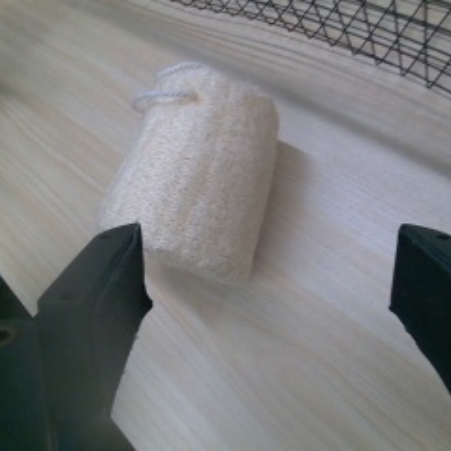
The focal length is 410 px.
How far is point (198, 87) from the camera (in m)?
0.16
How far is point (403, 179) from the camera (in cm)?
17.5
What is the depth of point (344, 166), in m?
0.19
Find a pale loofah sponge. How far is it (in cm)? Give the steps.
Location: (190, 186)
Endpoints: (168, 261), (228, 79)
Size in the image = √((228 − 168)² + (261 − 79)²) = 192 px
Physical size ≈ 7.6 cm
Distance from the camera = focal length × physical size ÷ size in the image = 410 × 7.6 ÷ 192 = 16.2 cm
